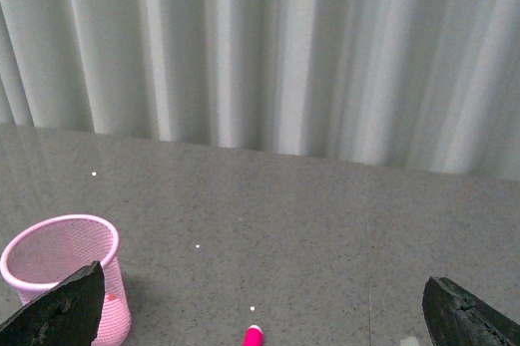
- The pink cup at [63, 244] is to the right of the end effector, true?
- no
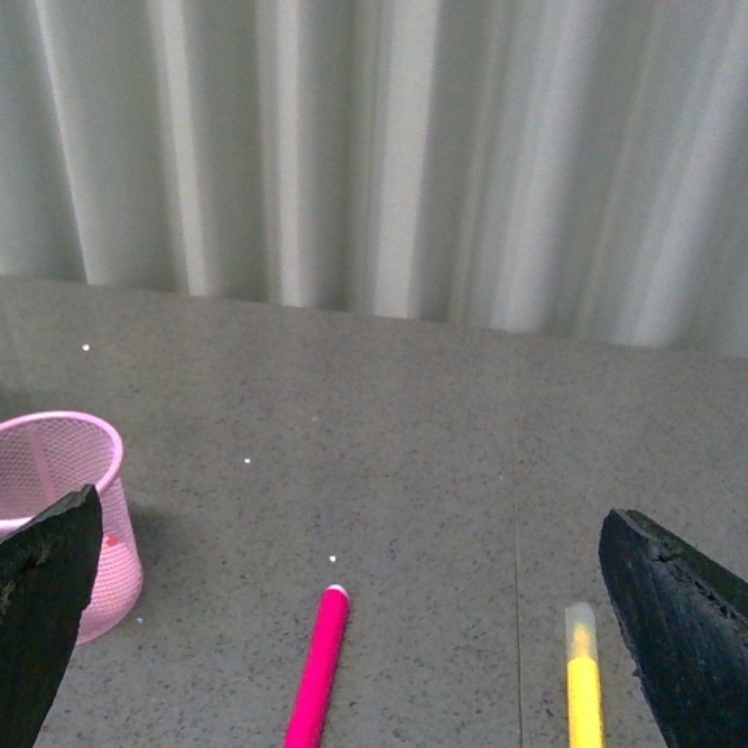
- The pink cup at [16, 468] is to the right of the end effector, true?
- no
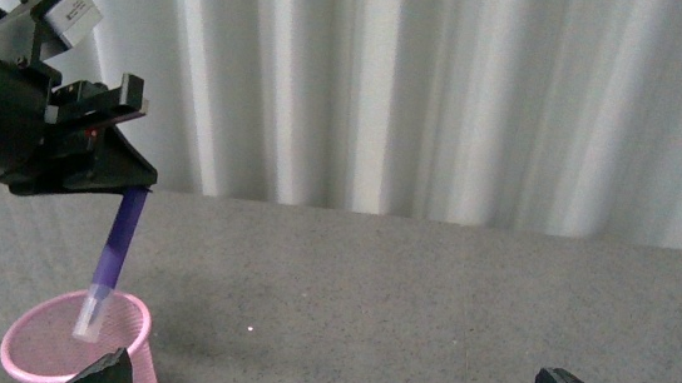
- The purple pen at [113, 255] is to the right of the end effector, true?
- no
